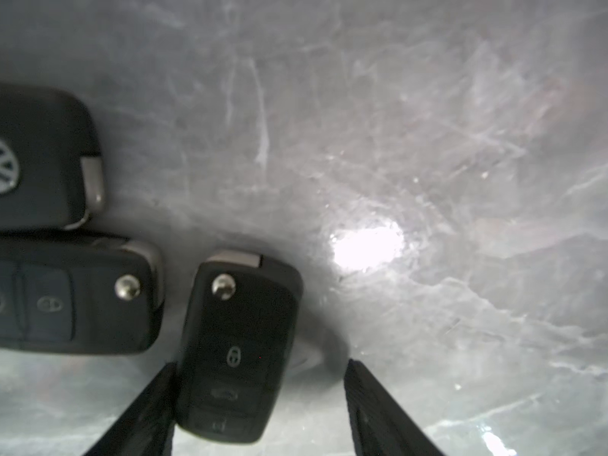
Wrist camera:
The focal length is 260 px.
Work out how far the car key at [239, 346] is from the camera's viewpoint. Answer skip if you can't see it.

72 mm.

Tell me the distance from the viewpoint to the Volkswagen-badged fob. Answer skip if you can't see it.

50 mm.

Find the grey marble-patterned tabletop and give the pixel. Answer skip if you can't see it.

[429, 158]

